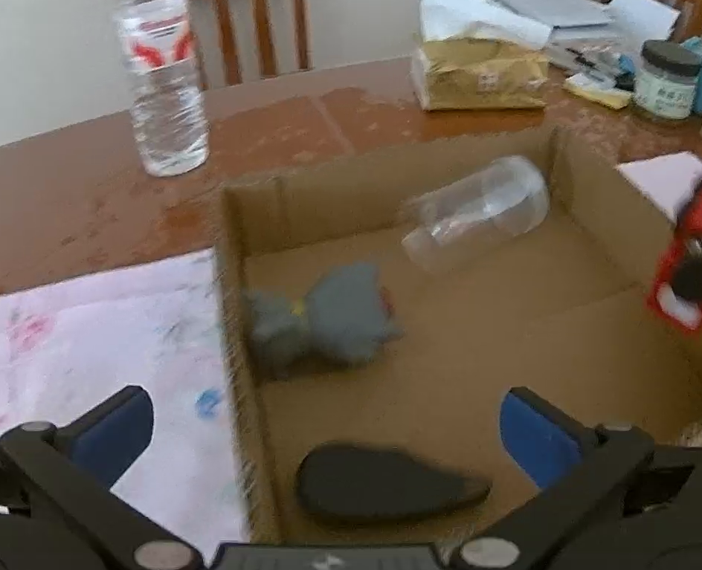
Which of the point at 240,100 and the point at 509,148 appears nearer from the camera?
the point at 509,148

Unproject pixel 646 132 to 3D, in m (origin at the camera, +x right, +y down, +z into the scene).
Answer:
(0.313, -0.157, 0.509)

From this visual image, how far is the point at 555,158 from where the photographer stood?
0.385 metres

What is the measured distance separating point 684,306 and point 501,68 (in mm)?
396

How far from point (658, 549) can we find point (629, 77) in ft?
2.142

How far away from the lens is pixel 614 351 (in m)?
0.295

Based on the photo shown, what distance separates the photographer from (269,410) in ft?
0.897

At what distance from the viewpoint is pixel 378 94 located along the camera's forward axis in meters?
0.573

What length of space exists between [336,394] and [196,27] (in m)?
1.054

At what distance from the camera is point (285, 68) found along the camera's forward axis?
1.200 m

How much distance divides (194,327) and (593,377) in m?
0.240

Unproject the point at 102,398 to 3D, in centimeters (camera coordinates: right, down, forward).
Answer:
(-14.5, 6.8, 29.8)

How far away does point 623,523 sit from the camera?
6.3 centimetres

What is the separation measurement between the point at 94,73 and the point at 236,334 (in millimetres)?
1117

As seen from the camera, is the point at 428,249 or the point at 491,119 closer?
the point at 428,249

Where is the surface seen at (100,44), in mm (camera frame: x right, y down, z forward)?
(-556, -532, 1058)

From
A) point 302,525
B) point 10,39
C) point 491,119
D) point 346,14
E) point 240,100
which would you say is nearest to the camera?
point 302,525

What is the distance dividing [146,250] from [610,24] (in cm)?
118.8

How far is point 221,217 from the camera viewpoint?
1.010ft

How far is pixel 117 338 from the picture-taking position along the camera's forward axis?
33.0 cm

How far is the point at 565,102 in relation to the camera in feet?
1.822

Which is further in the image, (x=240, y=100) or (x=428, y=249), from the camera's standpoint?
(x=240, y=100)

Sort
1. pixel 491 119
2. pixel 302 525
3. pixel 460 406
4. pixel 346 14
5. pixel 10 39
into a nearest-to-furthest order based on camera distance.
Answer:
pixel 302 525
pixel 460 406
pixel 491 119
pixel 10 39
pixel 346 14
